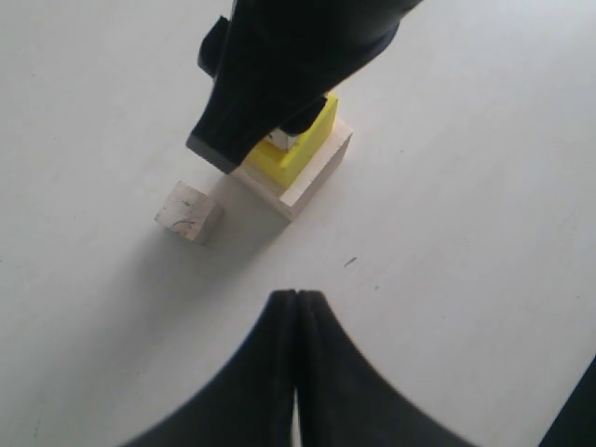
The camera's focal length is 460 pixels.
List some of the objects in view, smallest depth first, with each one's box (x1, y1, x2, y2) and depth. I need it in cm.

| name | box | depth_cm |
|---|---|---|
| wooden block | [264, 129, 298, 153] | 26.2 |
| yellow block | [246, 93, 338, 187] | 28.9 |
| wooden block | [232, 118, 353, 221] | 34.6 |
| wooden block | [155, 182, 223, 244] | 38.6 |

